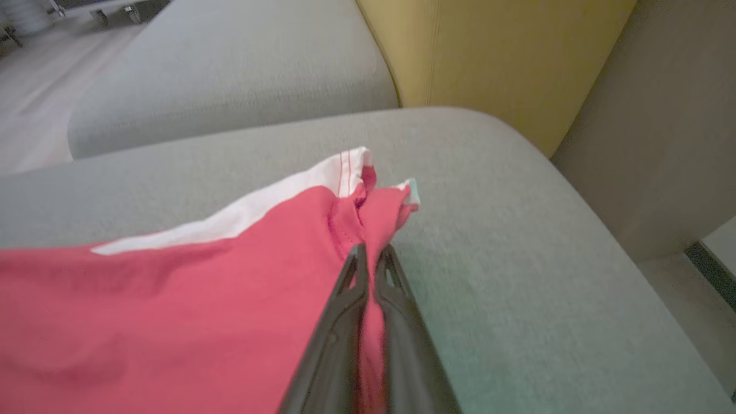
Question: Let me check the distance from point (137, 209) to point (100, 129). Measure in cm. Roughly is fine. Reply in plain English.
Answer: Around 32 centimetres, point to point.

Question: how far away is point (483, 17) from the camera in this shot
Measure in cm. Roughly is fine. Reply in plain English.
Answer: 34 centimetres.

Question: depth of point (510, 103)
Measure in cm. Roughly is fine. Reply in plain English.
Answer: Approximately 43 centimetres.

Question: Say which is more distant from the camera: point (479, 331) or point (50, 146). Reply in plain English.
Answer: Probably point (50, 146).

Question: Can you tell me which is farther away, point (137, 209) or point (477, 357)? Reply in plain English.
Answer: Point (137, 209) is more distant.

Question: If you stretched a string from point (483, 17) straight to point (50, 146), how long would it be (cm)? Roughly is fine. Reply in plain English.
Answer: roughly 162 centimetres

